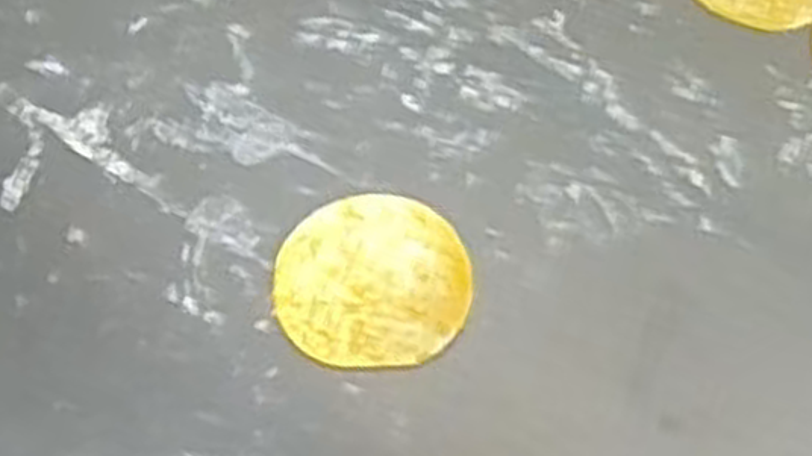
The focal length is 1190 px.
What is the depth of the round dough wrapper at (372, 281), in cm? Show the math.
Endpoints: (270, 281), (475, 281)
Real size ≈ 9.6 cm
Apparent size = 475 - 270 = 205 px
Depth = focal length * real size / apparent size = 1190 * 9.6 / 205 = 55.7 cm
